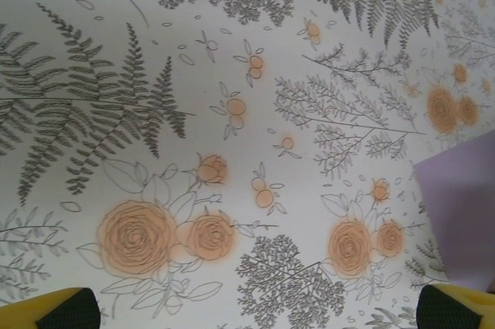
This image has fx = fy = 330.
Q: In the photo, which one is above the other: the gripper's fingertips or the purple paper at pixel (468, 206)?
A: the purple paper at pixel (468, 206)
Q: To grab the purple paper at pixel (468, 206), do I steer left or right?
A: right
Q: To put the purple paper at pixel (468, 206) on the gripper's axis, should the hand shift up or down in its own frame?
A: down
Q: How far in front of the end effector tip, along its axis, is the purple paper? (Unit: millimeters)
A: 169
